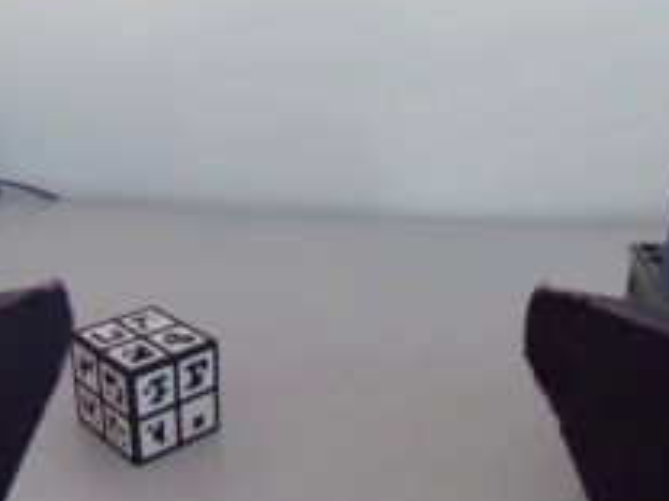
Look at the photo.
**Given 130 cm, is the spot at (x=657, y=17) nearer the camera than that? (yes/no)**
Yes.

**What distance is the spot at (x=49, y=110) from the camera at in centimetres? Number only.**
79.4

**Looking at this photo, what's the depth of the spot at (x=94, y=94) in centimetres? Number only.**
78.6

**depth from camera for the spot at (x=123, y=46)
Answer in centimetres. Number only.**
76.6

